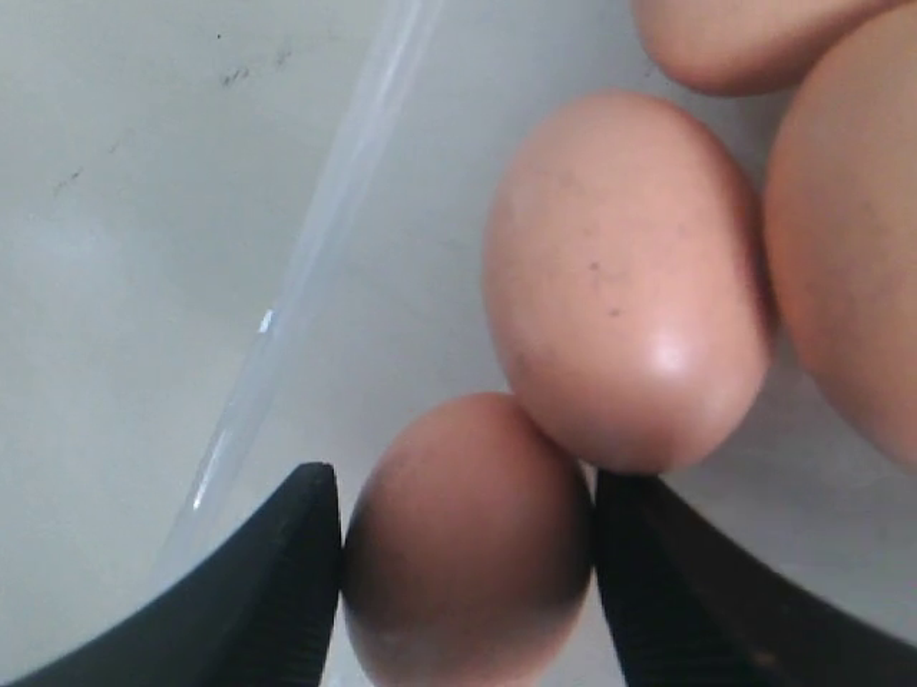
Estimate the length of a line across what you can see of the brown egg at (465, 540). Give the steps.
Real size ≈ 3.7 cm
Endpoints: (347, 540), (591, 540)
Apparent size = 591 - 347 = 244 px
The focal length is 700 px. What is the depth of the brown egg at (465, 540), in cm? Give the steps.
Distance = focal length × real size / apparent size = 700 × 3.7 / 244 = 10.6 cm
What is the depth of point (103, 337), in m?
0.28
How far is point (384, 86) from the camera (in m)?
0.18
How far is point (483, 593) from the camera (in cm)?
9.7
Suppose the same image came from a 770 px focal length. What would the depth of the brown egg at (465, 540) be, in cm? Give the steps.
Distance = focal length × real size / apparent size = 770 × 3.7 / 244 = 11.7 cm
